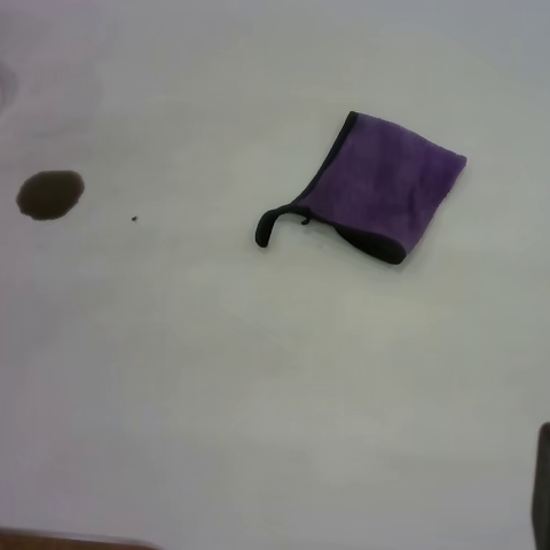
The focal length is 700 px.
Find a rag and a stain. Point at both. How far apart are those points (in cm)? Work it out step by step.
Rag: pixel (382, 190), depth ≈ 57.4 cm
Stain: pixel (49, 195), depth ≈ 56.8 cm
Difference in the image plane ≈ 26.9 cm
Depth difference = 57.4 - 56.8 = 0.6 cm
Total distance = √(difference in the image plane² + depth difference²) = √(26.9² + 0.6²) = 26.9 cm
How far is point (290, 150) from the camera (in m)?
0.598
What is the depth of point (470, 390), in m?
0.496
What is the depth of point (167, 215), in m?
0.562
